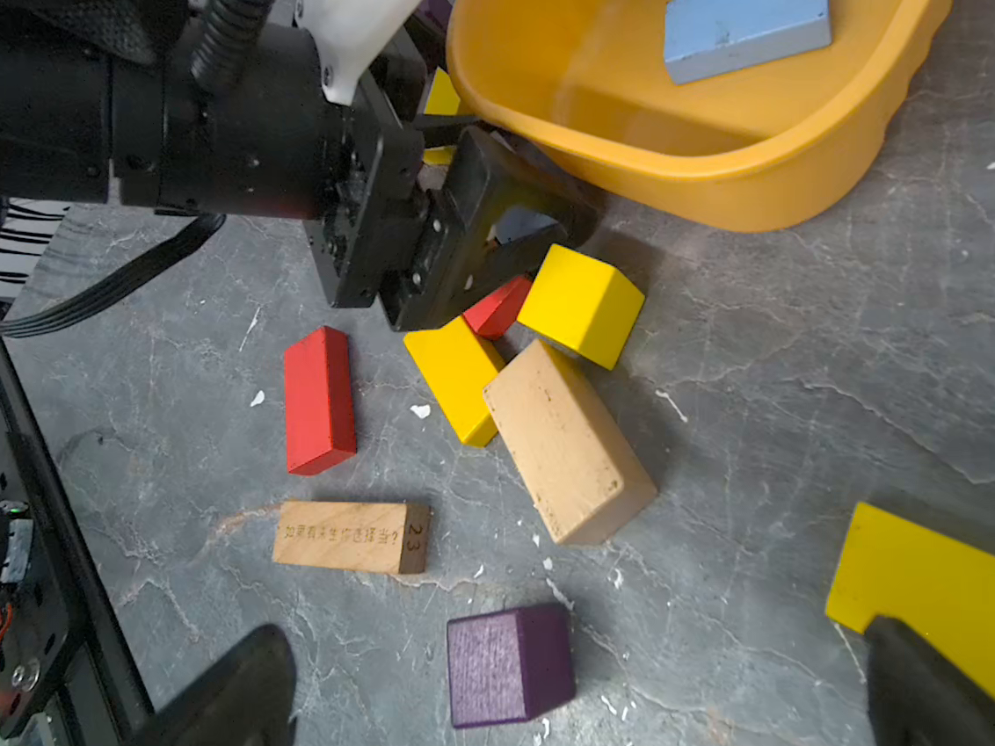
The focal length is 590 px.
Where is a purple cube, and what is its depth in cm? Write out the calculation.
Position in the image: (510, 651)
Edges: (449, 672), (571, 658)
Size in pixels = √((571 − 449)² + (672 − 658)²) = 123 px
Actual size ≈ 3.9 cm
Distance from the camera = focal length × actual size ÷ size in pixels = 590 × 3.9 ÷ 123 = 18.7 cm
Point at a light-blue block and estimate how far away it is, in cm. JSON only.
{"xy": [750, 21], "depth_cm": 22.0}
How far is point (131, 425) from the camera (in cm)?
37.0
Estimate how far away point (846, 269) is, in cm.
19.5
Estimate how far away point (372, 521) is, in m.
0.238
